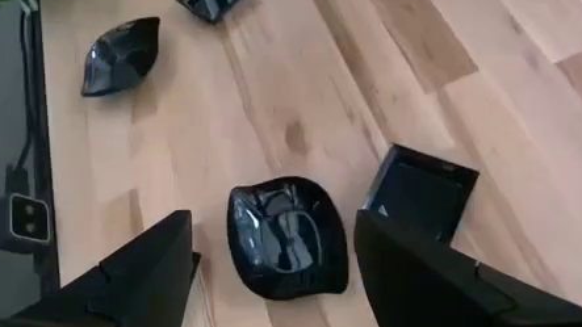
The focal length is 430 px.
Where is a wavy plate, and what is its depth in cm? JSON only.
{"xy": [287, 238], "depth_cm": 31.0}
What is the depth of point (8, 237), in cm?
36.6
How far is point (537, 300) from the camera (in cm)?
6.1
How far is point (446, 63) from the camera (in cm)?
34.3
